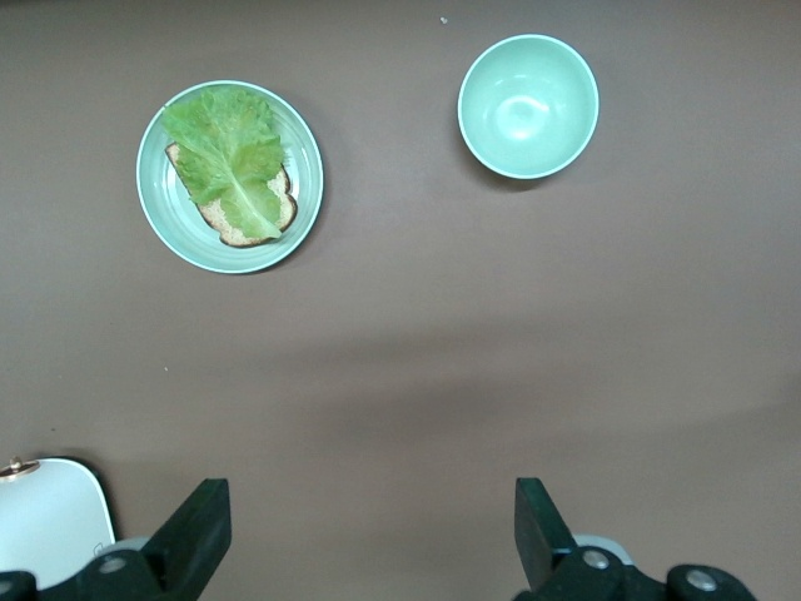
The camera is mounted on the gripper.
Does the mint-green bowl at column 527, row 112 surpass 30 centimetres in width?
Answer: no
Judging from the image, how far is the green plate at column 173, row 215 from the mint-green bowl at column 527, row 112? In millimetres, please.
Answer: 397
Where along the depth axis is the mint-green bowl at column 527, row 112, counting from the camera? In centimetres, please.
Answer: 50.6
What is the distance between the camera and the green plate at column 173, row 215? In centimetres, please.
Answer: 52.9
